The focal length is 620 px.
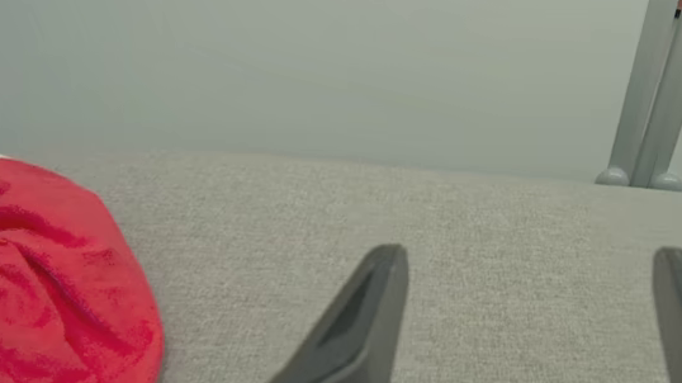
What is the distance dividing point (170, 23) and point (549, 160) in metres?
0.417

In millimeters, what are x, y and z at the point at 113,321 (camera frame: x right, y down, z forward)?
(-80, 47, 248)

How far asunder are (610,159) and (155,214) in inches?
20.32

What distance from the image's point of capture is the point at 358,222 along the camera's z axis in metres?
0.331

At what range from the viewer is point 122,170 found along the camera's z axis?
15.66 inches

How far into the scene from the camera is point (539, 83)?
64.4 centimetres

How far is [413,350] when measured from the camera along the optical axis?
9.58 inches

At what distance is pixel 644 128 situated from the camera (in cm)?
64.7

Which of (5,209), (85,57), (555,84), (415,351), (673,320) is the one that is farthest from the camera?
(85,57)

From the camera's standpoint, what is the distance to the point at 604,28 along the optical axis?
0.604 m

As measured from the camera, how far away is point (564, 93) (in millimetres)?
644

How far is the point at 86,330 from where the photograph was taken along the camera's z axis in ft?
0.823

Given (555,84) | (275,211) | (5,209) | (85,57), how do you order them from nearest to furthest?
(5,209) → (275,211) → (555,84) → (85,57)

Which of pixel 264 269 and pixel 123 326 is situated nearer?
pixel 123 326

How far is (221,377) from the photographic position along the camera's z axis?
0.786 ft

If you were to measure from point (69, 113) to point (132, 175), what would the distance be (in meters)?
0.410

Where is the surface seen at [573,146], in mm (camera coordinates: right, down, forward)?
(260, -54, 671)

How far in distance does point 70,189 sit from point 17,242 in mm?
49

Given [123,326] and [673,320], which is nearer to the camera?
[673,320]

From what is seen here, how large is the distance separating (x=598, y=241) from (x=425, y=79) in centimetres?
38.5

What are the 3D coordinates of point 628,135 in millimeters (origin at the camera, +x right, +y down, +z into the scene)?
(320, -68, 655)

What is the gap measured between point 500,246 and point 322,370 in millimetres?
243

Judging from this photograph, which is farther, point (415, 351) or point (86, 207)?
point (86, 207)
